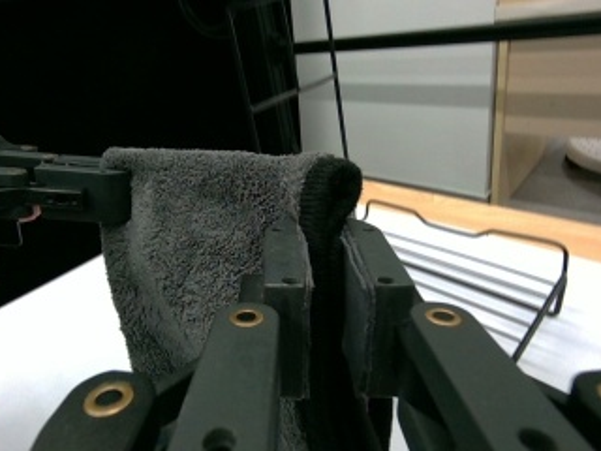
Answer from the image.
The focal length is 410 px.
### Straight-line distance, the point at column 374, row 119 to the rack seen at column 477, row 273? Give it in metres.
1.37 metres.

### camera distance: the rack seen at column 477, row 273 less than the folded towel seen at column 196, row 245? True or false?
False.

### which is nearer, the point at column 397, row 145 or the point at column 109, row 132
The point at column 109, row 132.

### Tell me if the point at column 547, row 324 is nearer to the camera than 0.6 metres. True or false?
True.

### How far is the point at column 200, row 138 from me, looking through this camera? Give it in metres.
1.60 metres.

